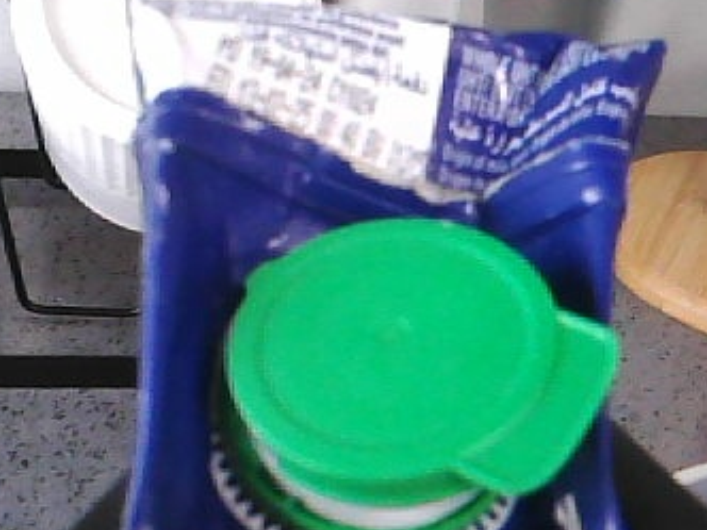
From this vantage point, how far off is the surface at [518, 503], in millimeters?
About 91 mm.
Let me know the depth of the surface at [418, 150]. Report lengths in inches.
The surface at [418, 150] sits about 3.9 in away.
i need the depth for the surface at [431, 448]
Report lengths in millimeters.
It's 81 mm away.
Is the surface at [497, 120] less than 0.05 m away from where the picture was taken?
no
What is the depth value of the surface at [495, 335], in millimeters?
Approximately 85 mm.
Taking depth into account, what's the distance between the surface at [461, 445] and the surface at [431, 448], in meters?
It's about 0.002 m.
